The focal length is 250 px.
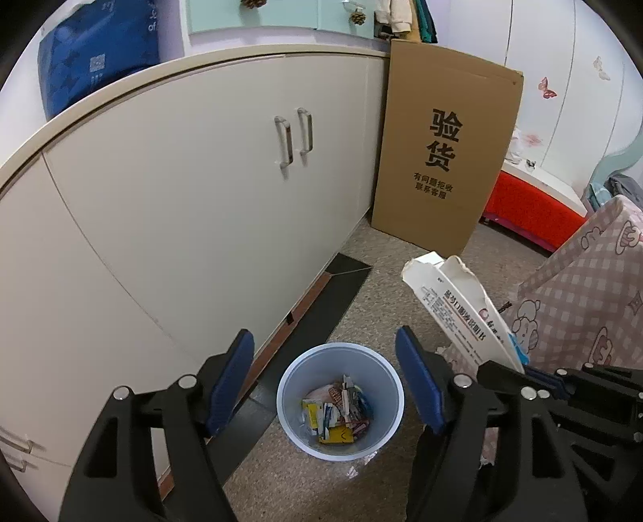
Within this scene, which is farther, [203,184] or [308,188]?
[308,188]

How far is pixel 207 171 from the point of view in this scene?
0.29 meters

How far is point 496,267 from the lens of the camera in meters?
0.95

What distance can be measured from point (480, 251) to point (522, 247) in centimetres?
34.7

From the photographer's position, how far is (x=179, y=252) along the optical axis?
0.31 meters

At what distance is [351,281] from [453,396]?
0.86m

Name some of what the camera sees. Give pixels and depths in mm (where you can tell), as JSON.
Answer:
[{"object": "long white cabinet", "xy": [181, 201], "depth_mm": 279}, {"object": "pink checked cloth", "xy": [583, 297]}, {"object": "tall brown cardboard box", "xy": [446, 145], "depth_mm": 679}, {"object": "pale blue waste bin", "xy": [386, 386], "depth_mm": 472}]

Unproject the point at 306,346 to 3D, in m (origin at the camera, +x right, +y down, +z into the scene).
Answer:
(-0.055, 0.248, 0.757)

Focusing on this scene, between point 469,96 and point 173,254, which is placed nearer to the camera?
point 173,254

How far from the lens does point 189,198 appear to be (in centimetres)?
28.8

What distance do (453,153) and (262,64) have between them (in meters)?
0.68

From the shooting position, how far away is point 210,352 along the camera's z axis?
0.46 m

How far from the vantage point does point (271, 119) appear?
0.35 m

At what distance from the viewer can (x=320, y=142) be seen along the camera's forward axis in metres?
0.51

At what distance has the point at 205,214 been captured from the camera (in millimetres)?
327

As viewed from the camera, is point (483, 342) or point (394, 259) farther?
point (394, 259)

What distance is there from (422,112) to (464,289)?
2.481 feet

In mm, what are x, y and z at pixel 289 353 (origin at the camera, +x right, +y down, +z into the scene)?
(-108, 267, 742)
